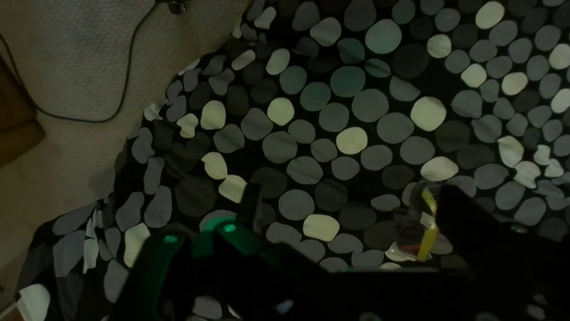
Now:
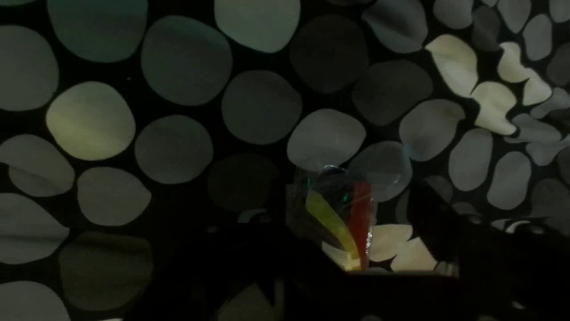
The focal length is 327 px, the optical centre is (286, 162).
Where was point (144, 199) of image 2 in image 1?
[356, 172]
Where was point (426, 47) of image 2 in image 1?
[497, 140]
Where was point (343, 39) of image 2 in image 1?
[460, 131]
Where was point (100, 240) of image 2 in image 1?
[334, 183]
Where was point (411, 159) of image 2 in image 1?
[477, 187]
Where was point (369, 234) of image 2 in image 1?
hidden
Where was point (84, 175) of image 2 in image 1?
[339, 158]
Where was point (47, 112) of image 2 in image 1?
[338, 133]
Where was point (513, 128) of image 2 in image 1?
[534, 186]
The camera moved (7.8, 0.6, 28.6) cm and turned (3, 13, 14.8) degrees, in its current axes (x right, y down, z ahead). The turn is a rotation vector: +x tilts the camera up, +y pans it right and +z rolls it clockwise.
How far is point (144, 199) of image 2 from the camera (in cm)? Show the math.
Same point in image 1: (356, 172)
Lens distortion: small
Corrected for the turn = (356, 172) rotated by (-3, -13, -14.8) degrees = (284, 180)
Shift in x = 284 − 144 = 140 px
Pixels from centre = 284 − 286 = -2 px
Depth = (focal length × move right − pixels from centre × move ahead) ÷ shift = (327 × 7.8 − (-2) × 28.6) ÷ 140 = (2550.6 − (-57.2)) ÷ 140 = 2607.8 ÷ 140 = 18.6 cm
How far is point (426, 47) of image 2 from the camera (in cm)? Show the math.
Same point in image 1: (497, 140)
Lens distortion: small
Corrected for the turn = (497, 140) rotated by (-3, -13, -14.8) degrees = (395, 120)
Shift in y = 120 − 47 = 73 px
Pixels from centre = 120 − 162 = -42 px
Depth = (focal length × move down − pixels from centre × move ahead) ÷ shift = (327 × 0.6 − (-42) × 28.6) ÷ 73 = (196.2 − (-1201.2)) ÷ 73 = 1397.4 ÷ 73 = 19.1 cm
